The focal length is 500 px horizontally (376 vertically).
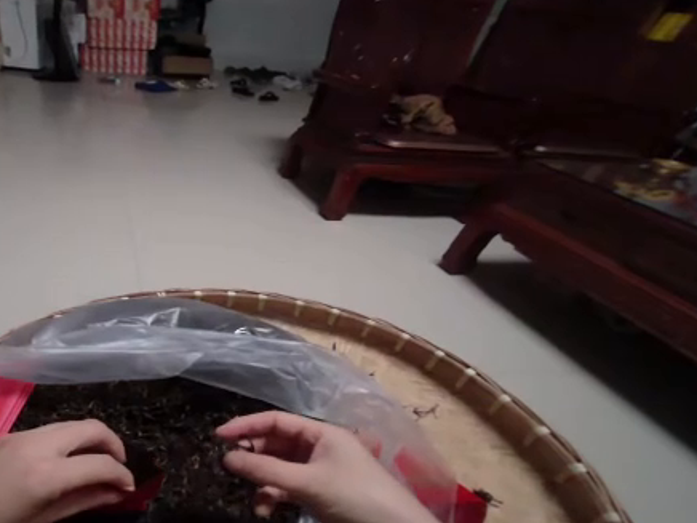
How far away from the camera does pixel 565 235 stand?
1.690 m

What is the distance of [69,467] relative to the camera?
0.727ft

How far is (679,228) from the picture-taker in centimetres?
159.0

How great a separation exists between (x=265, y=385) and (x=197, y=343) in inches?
3.00

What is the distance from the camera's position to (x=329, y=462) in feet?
0.959

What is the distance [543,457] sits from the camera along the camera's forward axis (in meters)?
0.618

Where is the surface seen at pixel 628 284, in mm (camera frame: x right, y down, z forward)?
(639, 87, 1547)

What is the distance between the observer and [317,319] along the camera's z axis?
2.477 ft

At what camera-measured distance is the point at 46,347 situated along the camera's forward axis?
0.353 m

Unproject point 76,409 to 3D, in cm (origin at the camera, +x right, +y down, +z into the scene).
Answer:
(-22.6, 17.1, 37.3)

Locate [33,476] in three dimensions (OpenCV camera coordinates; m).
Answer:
(-0.151, 0.144, 0.206)

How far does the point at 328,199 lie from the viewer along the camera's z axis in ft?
7.325

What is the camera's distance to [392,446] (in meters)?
0.462

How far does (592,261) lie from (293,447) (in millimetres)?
1413
